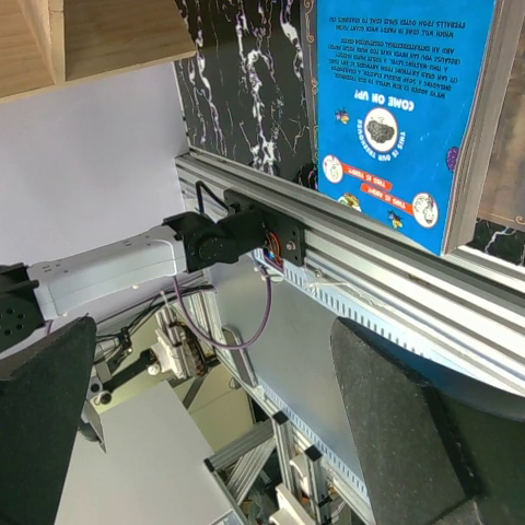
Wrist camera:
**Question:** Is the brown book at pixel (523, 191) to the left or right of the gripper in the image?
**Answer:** right

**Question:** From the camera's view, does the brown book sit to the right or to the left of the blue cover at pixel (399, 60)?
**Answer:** right

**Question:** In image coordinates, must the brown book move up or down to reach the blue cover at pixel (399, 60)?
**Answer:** up

